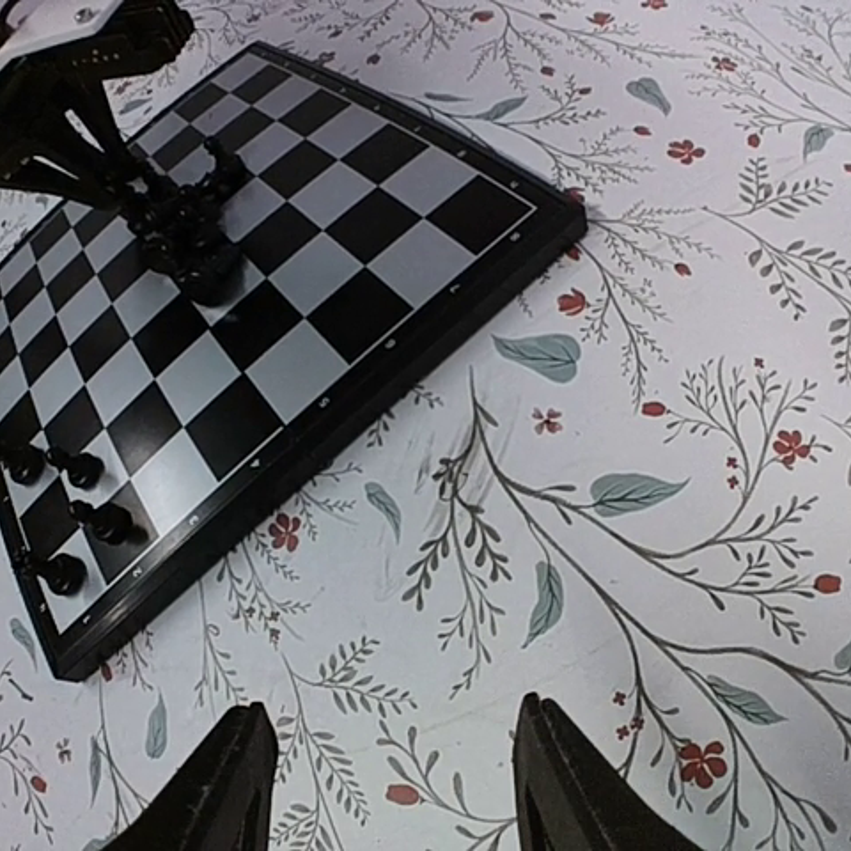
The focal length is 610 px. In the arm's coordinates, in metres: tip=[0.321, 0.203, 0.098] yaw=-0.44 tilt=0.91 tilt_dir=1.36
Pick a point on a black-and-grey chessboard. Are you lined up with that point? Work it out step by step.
Black-and-grey chessboard: at (385, 234)
Where the gripper would land if lowered straight down: (475, 707)
Error right in the image: about -0.020 m
Error up in the image: about 0.178 m
Image right, in the arm's axes = (cos(yaw), sin(yaw)) = (cos(-0.44), sin(-0.44)) = (0.905, -0.426)
Image up, in the arm's axes = (-sin(yaw), cos(yaw)) = (0.426, 0.905)
Move = error right * image right + error up * image up = -0.020 * (0.905, -0.426) + 0.178 * (0.426, 0.905) = (0.058, 0.170) m
Goal = tip + move = (0.321, 0.203) + (0.058, 0.170) = (0.379, 0.373) m
Length of the move = sqrt(0.058^2 + 0.170^2) = 0.180 m
Lined up (within 0.02 m)? 0.180 >= 0.02, so no
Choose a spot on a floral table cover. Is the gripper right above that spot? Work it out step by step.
Floral table cover: at (653, 509)
Where the gripper would land if lowered straight down: (475, 707)
Error right in the image: about 0.063 m
Error up in the image: about 0.057 m
Image right, in the arm's axes = (cos(yaw), sin(yaw)) = (cos(-0.44), sin(-0.44)) = (0.905, -0.426)
Image up, in the arm's axes = (-sin(yaw), cos(yaw)) = (0.426, 0.905)
Move = error right * image right + error up * image up = 0.063 * (0.905, -0.426) + 0.057 * (0.426, 0.905) = (0.081, 0.025) m
Goal = tip + move = (0.321, 0.203) + (0.081, 0.025) = (0.402, 0.228) m
Length of the move = sqrt(0.081^2 + 0.025^2) = 0.085 m
Lined up (within 0.02 m)? 0.085 >= 0.02, so no
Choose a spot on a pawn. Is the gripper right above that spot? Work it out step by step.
Pawn: at (82, 468)
Where the gripper would land if lowered straight down: (475, 707)
Error right in the image: about -0.153 m
Error up in the image: about 0.092 m
Image right, in the arm's axes = (cos(yaw), sin(yaw)) = (cos(-0.44), sin(-0.44)) = (0.905, -0.426)
Image up, in the arm's axes = (-sin(yaw), cos(yaw)) = (0.426, 0.905)
Move = error right * image right + error up * image up = -0.153 * (0.905, -0.426) + 0.092 * (0.426, 0.905) = (-0.099, 0.148) m
Goal = tip + move = (0.321, 0.203) + (-0.099, 0.148) = (0.222, 0.351) m
Length of the move = sqrt((-0.099)^2 + 0.148^2) = 0.178 m
Lined up (within 0.02 m)? 0.178 >= 0.02, so no
